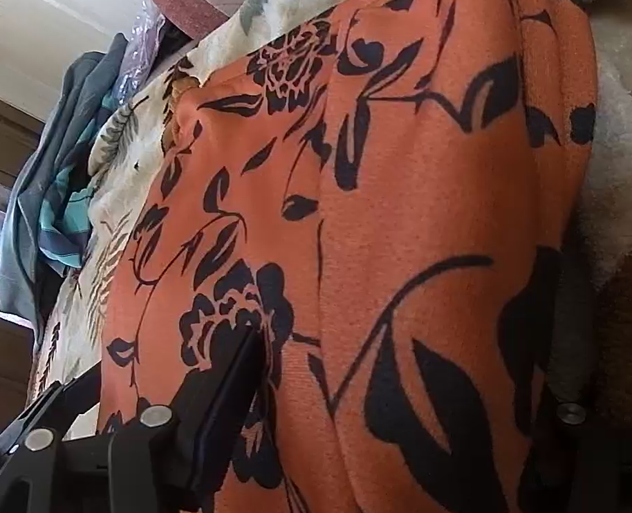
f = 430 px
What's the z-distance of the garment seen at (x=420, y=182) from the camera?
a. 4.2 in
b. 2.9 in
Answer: b. 2.9 in
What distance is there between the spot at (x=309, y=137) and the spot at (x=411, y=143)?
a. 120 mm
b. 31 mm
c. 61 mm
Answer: c. 61 mm
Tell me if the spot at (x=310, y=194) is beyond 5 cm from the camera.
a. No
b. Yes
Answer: b. Yes
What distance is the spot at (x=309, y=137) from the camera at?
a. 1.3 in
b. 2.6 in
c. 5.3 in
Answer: c. 5.3 in
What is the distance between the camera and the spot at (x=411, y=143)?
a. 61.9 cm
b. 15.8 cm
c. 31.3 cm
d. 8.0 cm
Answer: d. 8.0 cm
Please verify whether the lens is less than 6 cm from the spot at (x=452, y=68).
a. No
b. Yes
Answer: a. No
